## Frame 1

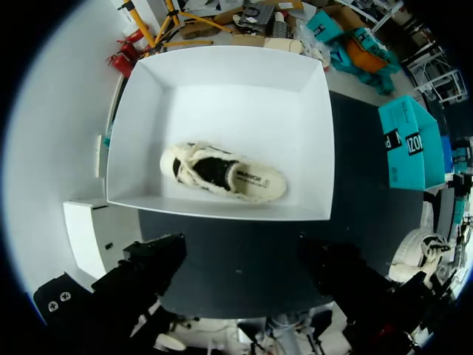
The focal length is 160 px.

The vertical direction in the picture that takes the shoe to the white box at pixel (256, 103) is up.
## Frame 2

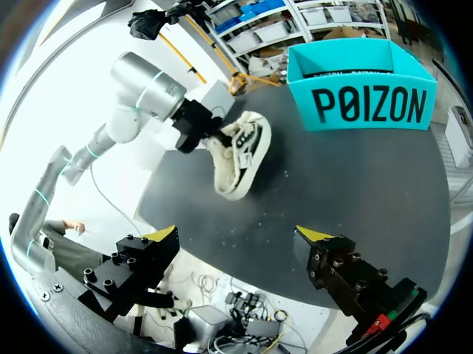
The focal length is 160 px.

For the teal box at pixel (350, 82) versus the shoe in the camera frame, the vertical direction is up.
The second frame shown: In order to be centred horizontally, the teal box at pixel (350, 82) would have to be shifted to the left.
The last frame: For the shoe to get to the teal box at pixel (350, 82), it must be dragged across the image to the right.
